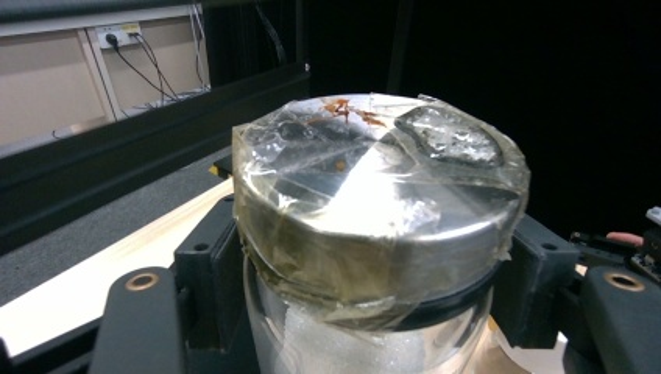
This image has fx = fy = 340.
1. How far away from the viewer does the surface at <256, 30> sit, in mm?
1345 mm
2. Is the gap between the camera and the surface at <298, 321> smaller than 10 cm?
yes
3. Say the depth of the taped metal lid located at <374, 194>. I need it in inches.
2.4 in
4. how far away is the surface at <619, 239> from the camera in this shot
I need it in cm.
40.6 cm
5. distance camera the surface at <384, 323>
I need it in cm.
6.2 cm
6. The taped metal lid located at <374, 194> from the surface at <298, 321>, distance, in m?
0.030 m
